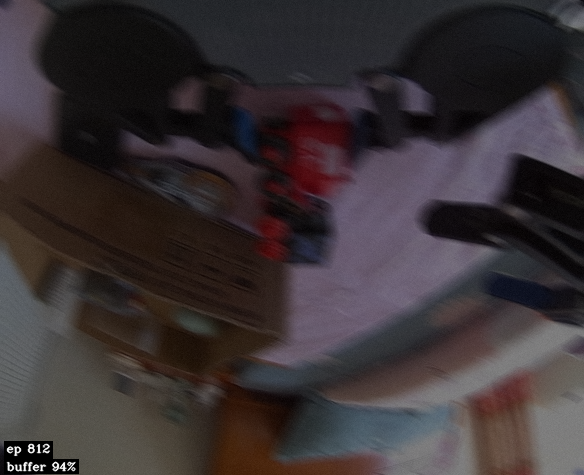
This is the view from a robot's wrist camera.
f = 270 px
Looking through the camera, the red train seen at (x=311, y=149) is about 4.8 inches away.
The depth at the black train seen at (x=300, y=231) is 7.0 inches.
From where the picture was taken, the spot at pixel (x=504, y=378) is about 24.4 inches away.
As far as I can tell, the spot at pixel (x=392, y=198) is 7.5 inches from the camera.
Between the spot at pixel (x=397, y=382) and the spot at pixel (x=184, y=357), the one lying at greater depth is the spot at pixel (x=397, y=382).
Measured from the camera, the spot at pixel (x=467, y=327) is 20.5 inches away.
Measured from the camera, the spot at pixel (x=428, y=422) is 45.6 inches away.
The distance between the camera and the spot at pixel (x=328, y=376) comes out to 30.7 inches.
